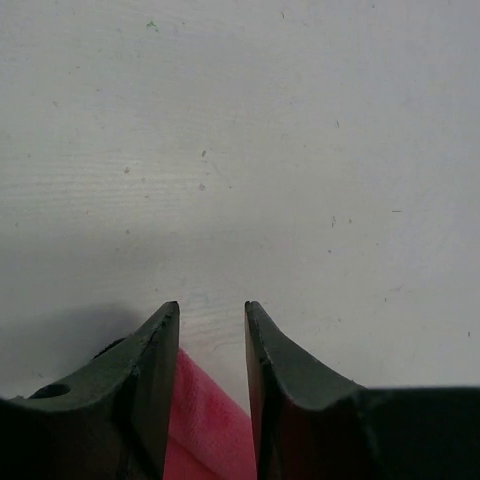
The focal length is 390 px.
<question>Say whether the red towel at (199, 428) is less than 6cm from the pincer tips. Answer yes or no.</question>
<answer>No</answer>
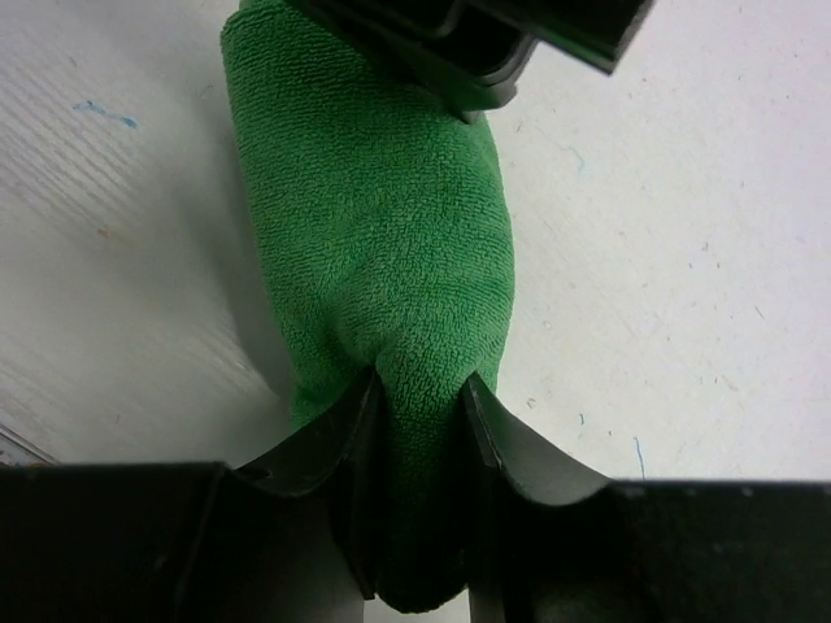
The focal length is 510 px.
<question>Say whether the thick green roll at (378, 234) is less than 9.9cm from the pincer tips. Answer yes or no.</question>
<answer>Yes</answer>
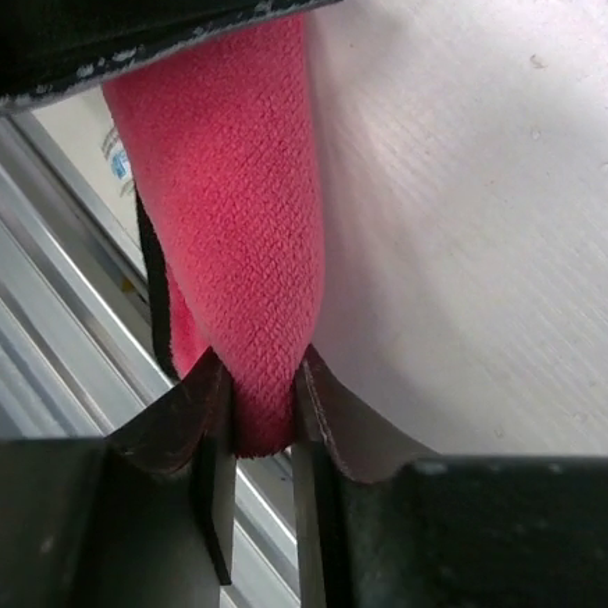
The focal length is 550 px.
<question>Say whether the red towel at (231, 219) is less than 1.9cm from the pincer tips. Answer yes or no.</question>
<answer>No</answer>
